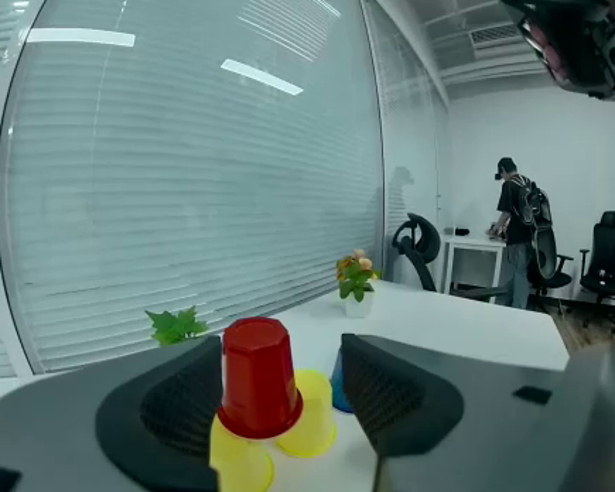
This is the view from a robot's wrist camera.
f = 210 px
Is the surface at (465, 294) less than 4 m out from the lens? yes
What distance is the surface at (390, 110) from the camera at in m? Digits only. 0.84
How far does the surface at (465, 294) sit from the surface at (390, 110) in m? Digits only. 2.49
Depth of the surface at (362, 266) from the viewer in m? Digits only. 0.45
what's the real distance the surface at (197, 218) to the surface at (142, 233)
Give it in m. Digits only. 0.10
